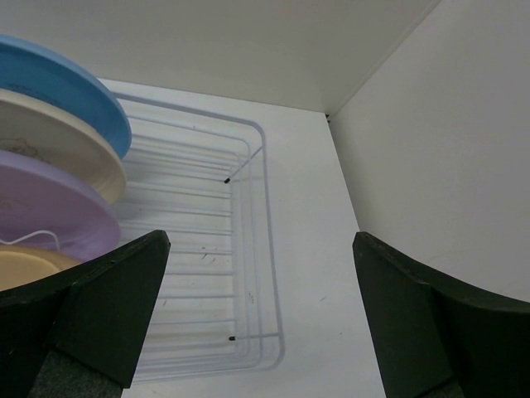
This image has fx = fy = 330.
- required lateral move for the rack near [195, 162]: left
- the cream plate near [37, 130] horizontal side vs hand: left
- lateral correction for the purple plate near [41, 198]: left
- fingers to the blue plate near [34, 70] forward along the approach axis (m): 0.185
